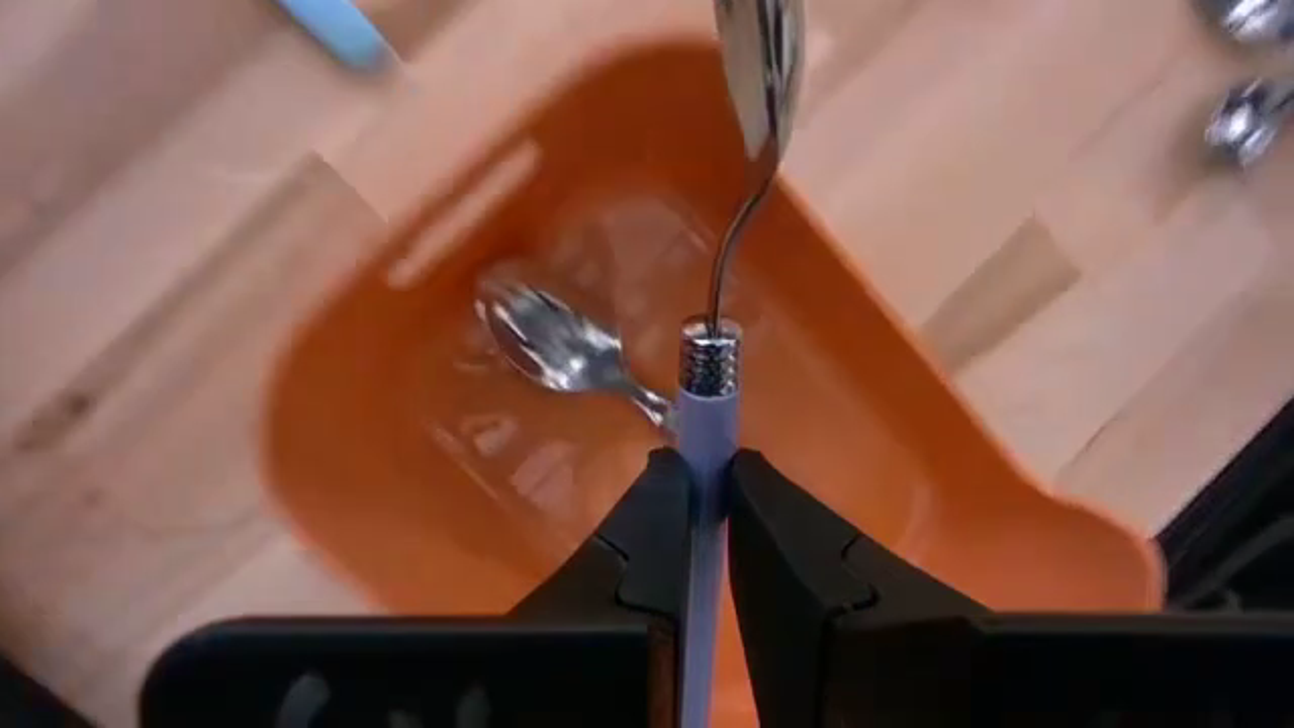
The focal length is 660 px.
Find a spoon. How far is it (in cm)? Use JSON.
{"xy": [555, 344], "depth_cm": 20.4}
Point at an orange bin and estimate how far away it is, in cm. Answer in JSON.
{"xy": [451, 472], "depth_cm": 21.0}
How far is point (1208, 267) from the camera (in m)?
0.271
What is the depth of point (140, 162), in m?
0.192
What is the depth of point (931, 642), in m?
0.043
